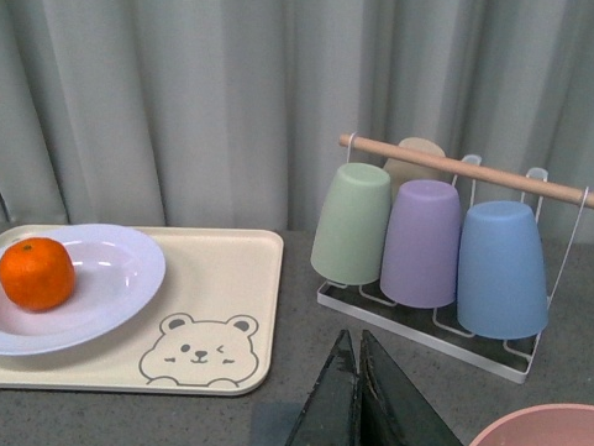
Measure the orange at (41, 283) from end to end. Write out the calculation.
Actual size ≈ 8.0 cm
Edge pixels: (20, 241), (53, 306)
Apparent size = √((53 - 20)² + (306 - 241)²) = 73 px
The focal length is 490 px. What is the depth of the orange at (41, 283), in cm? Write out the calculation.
Depth = focal length · actual size / apparent size = 490 · 8.0 / 73 = 53.7 cm
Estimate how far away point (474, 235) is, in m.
0.423
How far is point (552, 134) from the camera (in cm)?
64.8
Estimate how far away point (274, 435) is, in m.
0.407
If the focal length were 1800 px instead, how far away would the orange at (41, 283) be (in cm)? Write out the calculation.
Depth = focal length · actual size / apparent size = 1800 · 8.0 / 73 = 197.3 cm
